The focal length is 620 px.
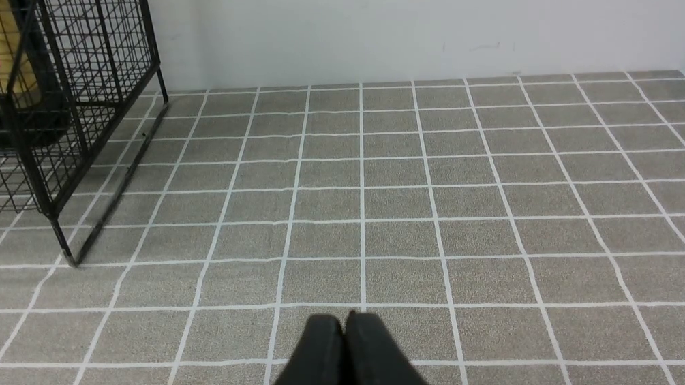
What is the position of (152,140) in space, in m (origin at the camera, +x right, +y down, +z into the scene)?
(-0.158, -0.043, 0.511)

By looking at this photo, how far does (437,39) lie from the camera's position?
0.558 meters

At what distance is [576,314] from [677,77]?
323 millimetres

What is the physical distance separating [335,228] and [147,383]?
0.494ft

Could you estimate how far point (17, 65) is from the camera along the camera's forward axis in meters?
0.324

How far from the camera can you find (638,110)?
1.654 feet

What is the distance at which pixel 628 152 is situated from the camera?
0.454m

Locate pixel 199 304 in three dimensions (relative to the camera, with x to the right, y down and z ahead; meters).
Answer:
(-0.081, 0.064, 0.348)

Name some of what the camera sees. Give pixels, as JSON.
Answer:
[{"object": "rack", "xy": [37, 148]}]

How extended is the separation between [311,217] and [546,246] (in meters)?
0.149

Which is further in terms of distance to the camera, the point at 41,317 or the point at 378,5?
the point at 378,5

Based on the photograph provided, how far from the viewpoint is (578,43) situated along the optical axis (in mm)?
559

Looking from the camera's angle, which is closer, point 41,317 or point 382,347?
point 382,347

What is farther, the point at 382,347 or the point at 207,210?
the point at 207,210

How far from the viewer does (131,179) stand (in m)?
0.462

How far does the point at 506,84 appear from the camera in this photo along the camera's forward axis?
0.556 metres

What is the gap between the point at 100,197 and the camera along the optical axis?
1.455 ft

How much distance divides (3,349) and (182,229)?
12.5 cm
